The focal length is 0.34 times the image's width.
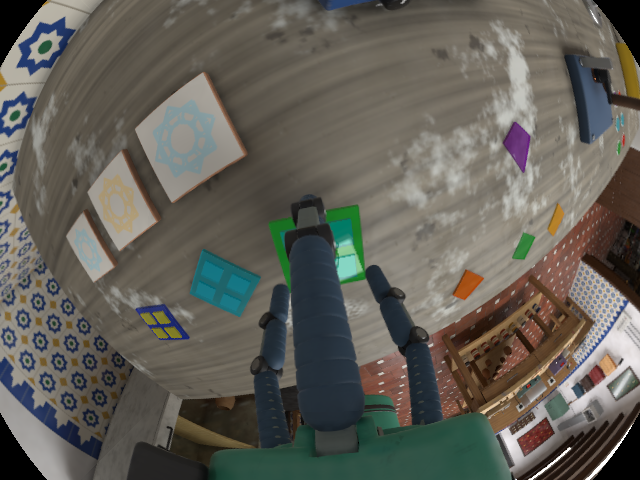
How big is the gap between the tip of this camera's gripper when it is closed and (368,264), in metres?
0.078

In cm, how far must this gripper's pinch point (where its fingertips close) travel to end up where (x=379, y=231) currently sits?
7.7

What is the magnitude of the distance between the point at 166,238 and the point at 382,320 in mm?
288

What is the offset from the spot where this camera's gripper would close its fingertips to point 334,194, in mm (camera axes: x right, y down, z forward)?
(11, -62, 22)

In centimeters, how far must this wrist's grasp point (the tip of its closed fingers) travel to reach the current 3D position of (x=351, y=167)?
9.0

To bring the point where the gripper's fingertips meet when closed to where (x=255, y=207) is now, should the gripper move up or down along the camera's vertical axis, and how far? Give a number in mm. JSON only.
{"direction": "up", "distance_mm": 51}

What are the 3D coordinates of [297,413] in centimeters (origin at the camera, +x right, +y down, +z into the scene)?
(-24.6, 189.4, 186.1)

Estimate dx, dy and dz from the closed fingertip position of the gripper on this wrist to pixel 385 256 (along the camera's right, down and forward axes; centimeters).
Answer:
(6.9, -0.3, 5.6)

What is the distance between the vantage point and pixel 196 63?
0.423ft

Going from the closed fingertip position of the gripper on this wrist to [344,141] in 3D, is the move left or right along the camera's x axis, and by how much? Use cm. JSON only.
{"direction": "right", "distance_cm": 1.9}

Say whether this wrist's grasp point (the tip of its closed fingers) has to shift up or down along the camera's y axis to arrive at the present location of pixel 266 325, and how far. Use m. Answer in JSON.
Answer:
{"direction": "down", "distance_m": 0.044}

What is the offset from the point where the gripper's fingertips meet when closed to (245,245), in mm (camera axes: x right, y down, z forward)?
(-77, -15, 37)

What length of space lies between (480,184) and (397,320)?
19.1 centimetres

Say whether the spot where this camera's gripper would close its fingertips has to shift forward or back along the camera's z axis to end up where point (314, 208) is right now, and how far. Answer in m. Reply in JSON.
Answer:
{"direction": "back", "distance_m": 0.062}

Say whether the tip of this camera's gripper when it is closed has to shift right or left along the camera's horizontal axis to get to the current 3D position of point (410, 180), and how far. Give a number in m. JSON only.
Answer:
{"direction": "right", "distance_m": 0.086}

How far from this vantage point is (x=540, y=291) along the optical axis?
1.384 metres

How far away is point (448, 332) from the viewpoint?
1.711 m

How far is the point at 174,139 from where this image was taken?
0.492 feet

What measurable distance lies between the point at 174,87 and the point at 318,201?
7.09 inches

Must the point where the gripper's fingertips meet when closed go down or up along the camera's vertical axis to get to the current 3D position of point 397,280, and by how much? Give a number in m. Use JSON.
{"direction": "down", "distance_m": 0.028}
